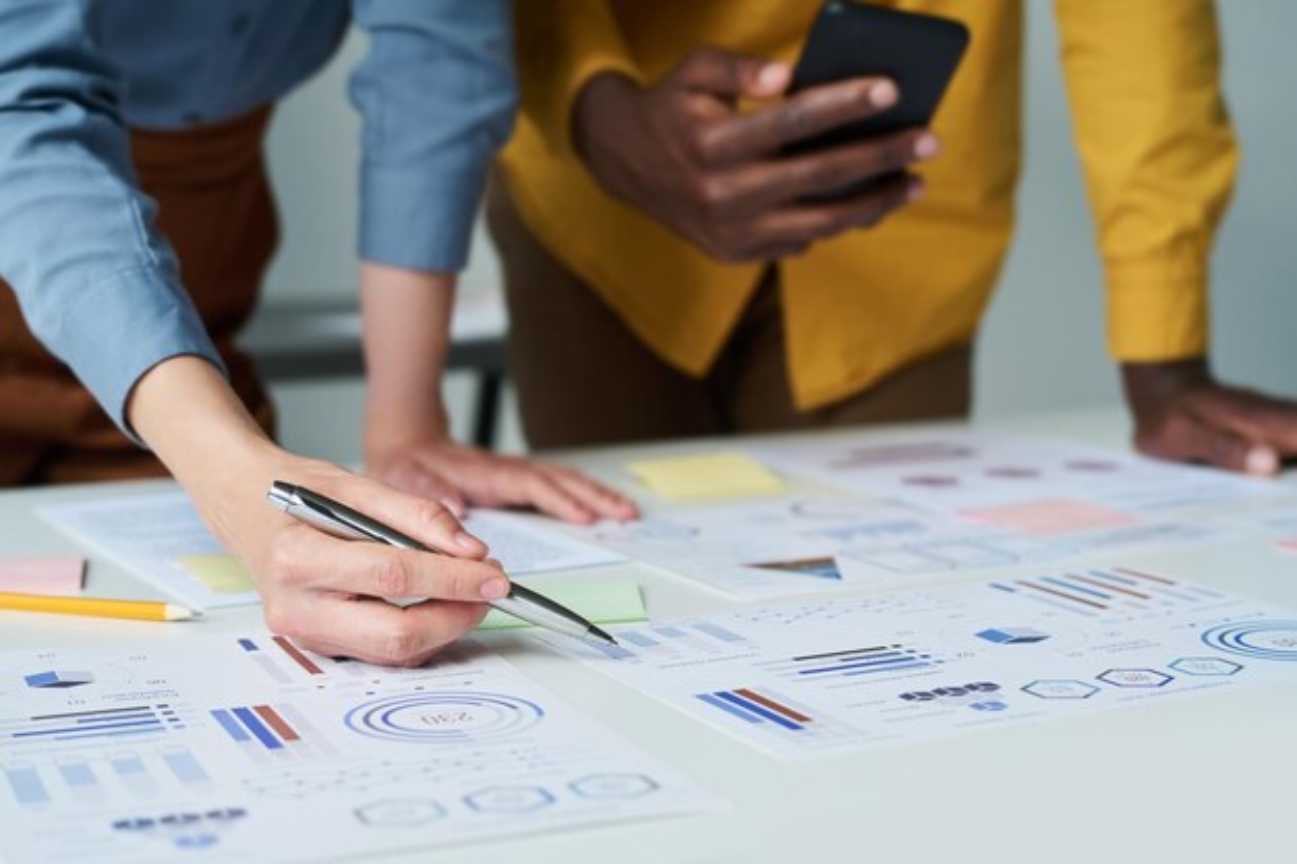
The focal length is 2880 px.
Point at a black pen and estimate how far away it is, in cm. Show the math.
Location: (378, 531)
Edge pixels: (270, 485), (614, 643)
Size in pixels = √((614 − 270)² + (643 − 485)²) = 379 px
Real size ≈ 15.0 cm
Distance from the camera = focal length × real size ÷ size in pixels = 2880 × 15.0 ÷ 379 = 114.0 cm
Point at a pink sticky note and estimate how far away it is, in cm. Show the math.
Location: (1051, 516)
Edge pixels: (962, 514), (1132, 519)
Size in pixels = √((1132 − 962)² + (519 − 514)²) = 170 px
Real size ≈ 8.3 cm
Distance from the camera = focal length × real size ÷ size in pixels = 2880 × 8.3 ÷ 170 = 140.6 cm
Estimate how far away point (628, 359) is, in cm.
182.7
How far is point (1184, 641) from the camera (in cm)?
117.6
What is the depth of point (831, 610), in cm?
122.1
